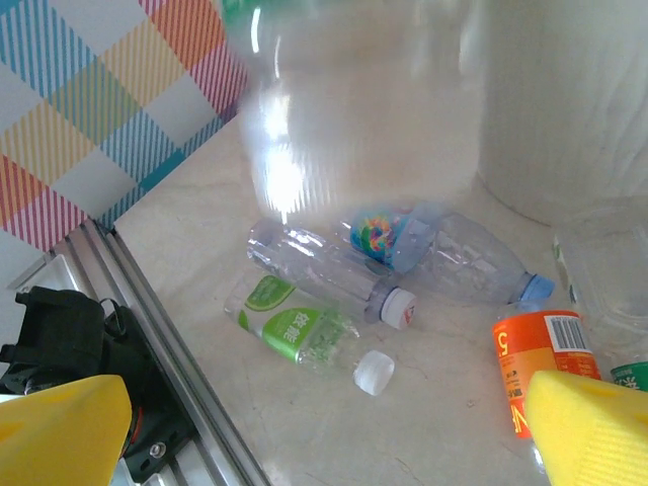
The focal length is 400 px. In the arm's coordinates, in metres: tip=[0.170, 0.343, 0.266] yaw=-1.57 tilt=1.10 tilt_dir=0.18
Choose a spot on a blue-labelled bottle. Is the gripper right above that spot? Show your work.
Blue-labelled bottle: pixel (425, 243)
Where the gripper would land: (436, 479)
Offset right in the picture ~ 0.024 m, ignoring height (the point only appears left of the landing spot because of the viewpoint)
Offset up in the picture ~ 0.164 m
Picture right, in the arm's axes = (cos(yaw), sin(yaw)) = (cos(-1.57), sin(-1.57)) = (0.001, -1.000)
Picture up, in the arm's axes = (-sin(yaw), cos(yaw)) = (1.000, 0.001)
Move = offset right * picture right + offset up * picture up = 0.024 * (0.001, -1.000) + 0.164 * (1.000, 0.001) = (0.164, -0.024) m
New position = tip + move = (0.170, 0.343) + (0.164, -0.024) = (0.334, 0.319) m
Distance to move = sqrt(0.164**2 + (-0.024)**2) = 0.166 m
Lined up (within 0.02 m)? 0.166 >= 0.02, so no
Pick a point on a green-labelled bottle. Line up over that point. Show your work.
Green-labelled bottle: pixel (294, 329)
Where the gripper would land: (436, 479)
Offset right in the picture ~ -0.093 m
Offset up in the picture ~ 0.107 m
Picture right, in the arm's axes = (cos(yaw), sin(yaw)) = (cos(-1.57), sin(-1.57)) = (0.001, -1.000)
Picture up, in the arm's axes = (-sin(yaw), cos(yaw)) = (1.000, 0.001)
Move = offset right * picture right + offset up * picture up = -0.093 * (0.001, -1.000) + 0.107 * (1.000, 0.001) = (0.107, 0.093) m
New position = tip + move = (0.170, 0.343) + (0.107, 0.093) = (0.277, 0.436) m
Distance to move = sqrt(0.107**2 + 0.093**2) = 0.142 m
Lined up to begin with (within 0.02 m)? 0.142 >= 0.02, so no
